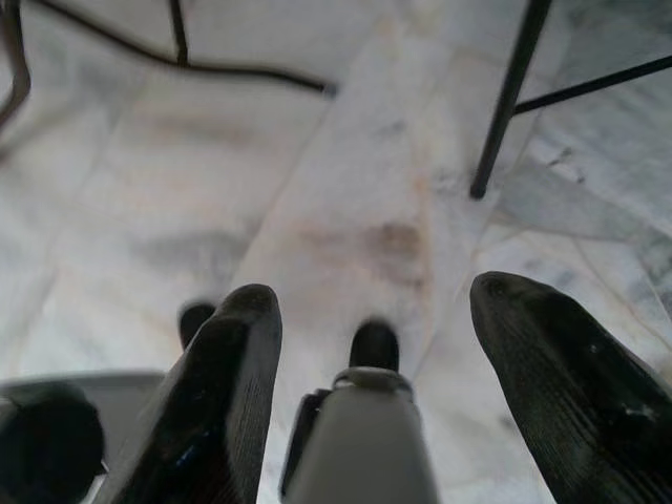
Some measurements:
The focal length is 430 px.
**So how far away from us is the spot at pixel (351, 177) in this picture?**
Maybe 66.3 cm.

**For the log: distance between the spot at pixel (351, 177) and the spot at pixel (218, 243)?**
The distance is about 22.9 cm.

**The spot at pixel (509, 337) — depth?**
About 8.3 cm from the camera.

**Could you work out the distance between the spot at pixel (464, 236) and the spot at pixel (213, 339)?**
About 60.7 cm.

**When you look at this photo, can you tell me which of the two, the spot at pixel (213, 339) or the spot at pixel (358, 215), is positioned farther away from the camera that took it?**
The spot at pixel (358, 215), it's more distant.

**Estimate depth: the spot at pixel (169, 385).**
Around 6.3 cm.

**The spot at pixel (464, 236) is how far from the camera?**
Depth: 63.7 cm.

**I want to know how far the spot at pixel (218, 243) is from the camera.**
I'd estimate 65.8 cm.

